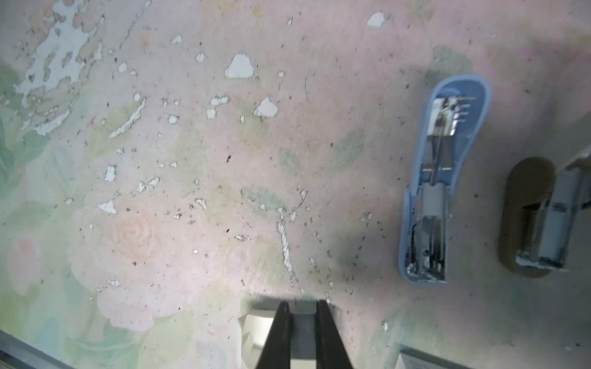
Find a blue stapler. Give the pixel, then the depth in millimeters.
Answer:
(441, 178), 123 millimeters

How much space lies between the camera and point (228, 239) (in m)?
0.152

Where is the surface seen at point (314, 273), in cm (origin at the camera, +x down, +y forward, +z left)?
(5.2, 14.6, -1.0)

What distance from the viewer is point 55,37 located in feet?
0.550

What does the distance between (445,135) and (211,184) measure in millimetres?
154

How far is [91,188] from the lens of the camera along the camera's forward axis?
0.163 m

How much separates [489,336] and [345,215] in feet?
0.386

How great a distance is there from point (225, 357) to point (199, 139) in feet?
0.495

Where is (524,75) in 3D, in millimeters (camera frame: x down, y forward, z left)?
(-71, 134, -145)

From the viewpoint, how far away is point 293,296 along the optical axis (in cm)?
14.7

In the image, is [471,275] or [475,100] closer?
[475,100]

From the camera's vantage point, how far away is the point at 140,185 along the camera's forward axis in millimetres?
159

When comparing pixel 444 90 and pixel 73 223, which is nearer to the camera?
pixel 444 90

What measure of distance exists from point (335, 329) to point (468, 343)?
12.3 centimetres

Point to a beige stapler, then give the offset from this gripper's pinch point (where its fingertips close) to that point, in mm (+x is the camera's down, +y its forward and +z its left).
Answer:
(537, 217), offset (-38, 25, -137)

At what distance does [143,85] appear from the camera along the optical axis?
160 millimetres

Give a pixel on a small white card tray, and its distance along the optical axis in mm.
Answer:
[255,332], 146 mm

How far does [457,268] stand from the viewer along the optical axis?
5.40 inches

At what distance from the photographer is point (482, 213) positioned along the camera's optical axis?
0.447ft

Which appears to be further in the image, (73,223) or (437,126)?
(73,223)
